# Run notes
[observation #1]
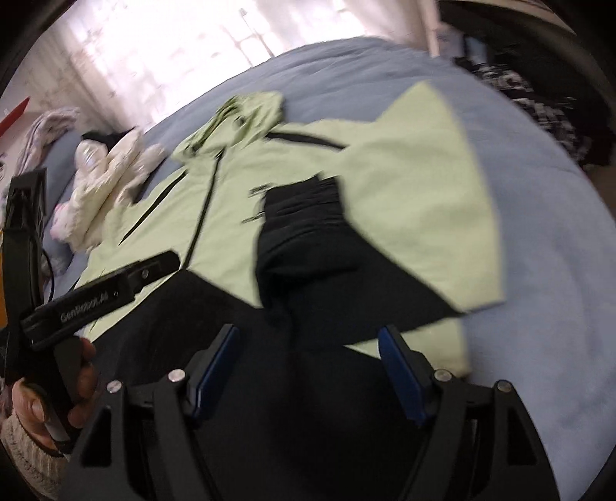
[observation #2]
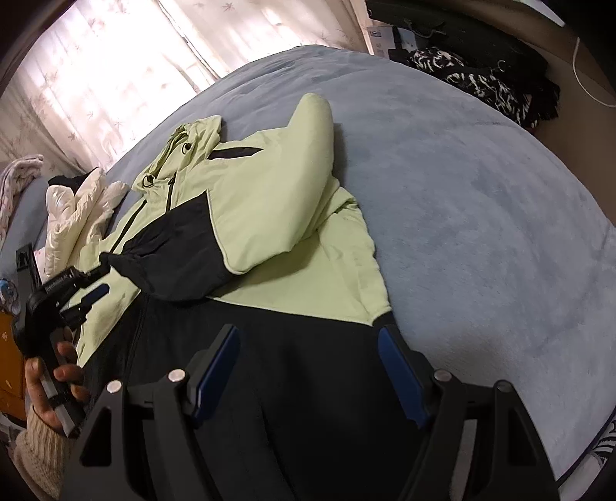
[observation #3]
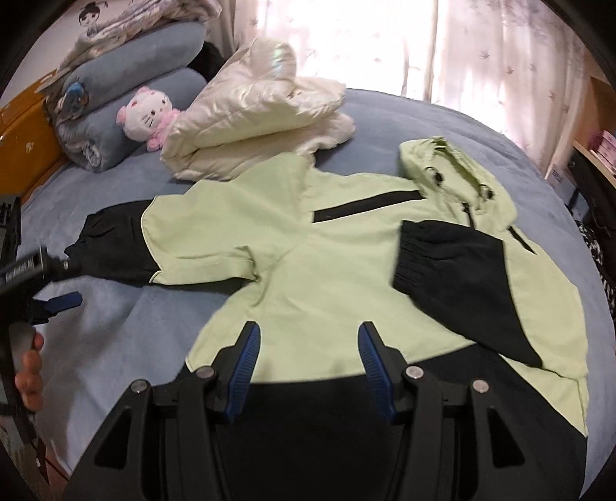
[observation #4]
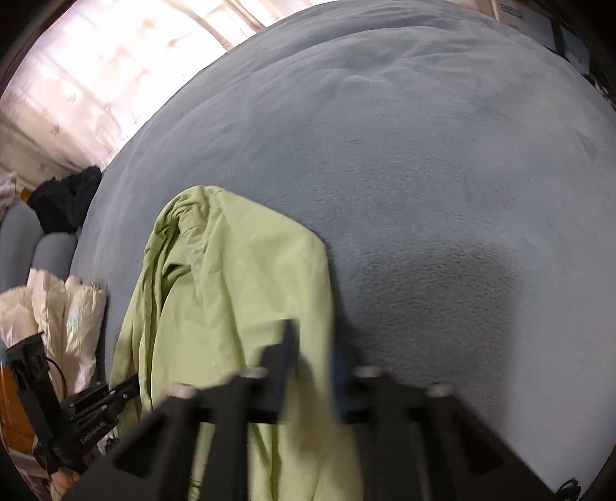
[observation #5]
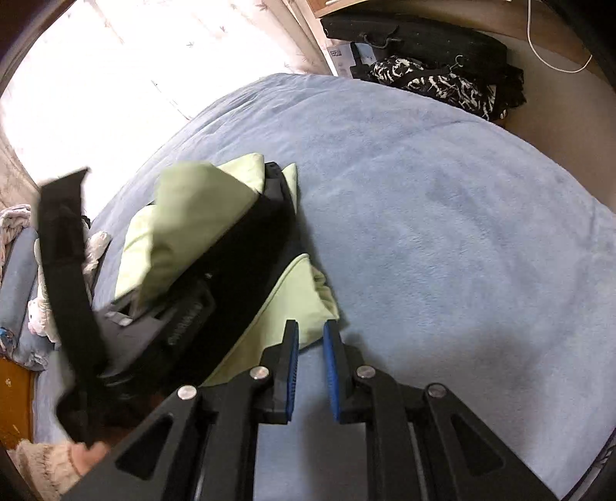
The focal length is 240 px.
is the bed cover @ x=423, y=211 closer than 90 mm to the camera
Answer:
no
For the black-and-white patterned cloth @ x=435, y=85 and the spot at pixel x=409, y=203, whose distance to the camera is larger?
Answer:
The black-and-white patterned cloth @ x=435, y=85 is farther.
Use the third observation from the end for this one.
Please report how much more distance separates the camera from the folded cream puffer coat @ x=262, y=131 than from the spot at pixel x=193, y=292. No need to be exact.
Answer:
Just about 66 mm.
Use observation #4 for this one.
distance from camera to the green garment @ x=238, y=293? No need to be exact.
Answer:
Estimated at 149 mm.
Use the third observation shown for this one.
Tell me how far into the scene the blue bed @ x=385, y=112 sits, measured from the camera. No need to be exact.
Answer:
That's 635 mm.
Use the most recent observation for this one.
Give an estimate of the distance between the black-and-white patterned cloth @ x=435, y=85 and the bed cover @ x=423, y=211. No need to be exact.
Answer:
Around 572 mm, point to point.
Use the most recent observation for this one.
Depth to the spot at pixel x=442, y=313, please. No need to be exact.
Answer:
Estimated at 126 mm.
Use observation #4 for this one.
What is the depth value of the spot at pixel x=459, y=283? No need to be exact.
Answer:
I'd estimate 105 mm.
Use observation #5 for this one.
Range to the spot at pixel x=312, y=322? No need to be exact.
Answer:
It's about 141 mm away.
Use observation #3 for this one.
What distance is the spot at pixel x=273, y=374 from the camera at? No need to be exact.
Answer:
It's 181 mm away.
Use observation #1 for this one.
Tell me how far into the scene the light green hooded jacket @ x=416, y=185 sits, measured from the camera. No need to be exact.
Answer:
Roughly 193 mm from the viewpoint.
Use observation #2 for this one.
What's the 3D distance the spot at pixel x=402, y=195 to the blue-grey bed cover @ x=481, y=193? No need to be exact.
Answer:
Somewhere around 80 mm.
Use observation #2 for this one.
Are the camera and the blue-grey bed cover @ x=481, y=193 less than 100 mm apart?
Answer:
no
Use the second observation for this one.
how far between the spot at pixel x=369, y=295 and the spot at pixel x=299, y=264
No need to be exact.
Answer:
Just about 66 mm.
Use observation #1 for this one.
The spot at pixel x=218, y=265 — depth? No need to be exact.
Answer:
245 mm, roughly.
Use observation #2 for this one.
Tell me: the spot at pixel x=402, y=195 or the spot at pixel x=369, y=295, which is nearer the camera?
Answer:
The nearer one is the spot at pixel x=369, y=295.
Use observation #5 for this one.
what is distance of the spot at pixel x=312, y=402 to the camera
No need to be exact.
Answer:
Approximately 128 mm.
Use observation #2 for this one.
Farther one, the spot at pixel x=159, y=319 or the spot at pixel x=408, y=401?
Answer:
The spot at pixel x=159, y=319 lies farther out.
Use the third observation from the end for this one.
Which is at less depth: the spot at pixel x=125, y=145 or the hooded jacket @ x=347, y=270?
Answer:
It looks like the hooded jacket @ x=347, y=270 is nearer.
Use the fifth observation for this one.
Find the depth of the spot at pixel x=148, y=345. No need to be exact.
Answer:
Its depth is about 87 mm.
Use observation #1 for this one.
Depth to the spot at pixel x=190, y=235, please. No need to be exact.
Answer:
295 mm.
